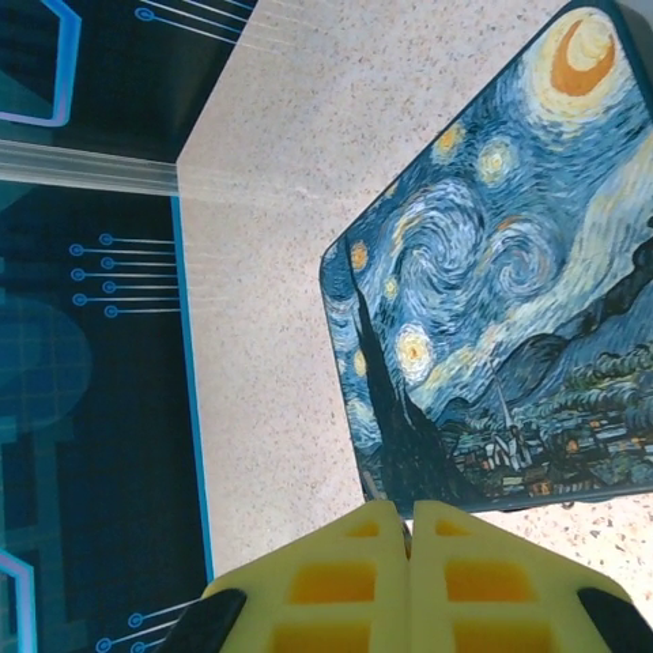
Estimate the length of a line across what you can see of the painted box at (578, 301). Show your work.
Actual span ≈ 12.8 cm
Opposite edges: (527, 45), (617, 494)
Span in pixels = sqrt((617 - 527)^2 + (494 - 45)^2) = 458 px
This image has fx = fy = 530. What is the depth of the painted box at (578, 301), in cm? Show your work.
Distance = focal length * actual span / span in pixels = 530 * 12.8 / 458 = 14.8 cm
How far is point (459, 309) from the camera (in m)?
0.182
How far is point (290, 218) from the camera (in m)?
0.468
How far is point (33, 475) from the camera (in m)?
0.687
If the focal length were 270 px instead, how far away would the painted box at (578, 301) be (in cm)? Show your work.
Distance = focal length * actual span / span in pixels = 270 * 12.8 / 458 = 7.5 cm
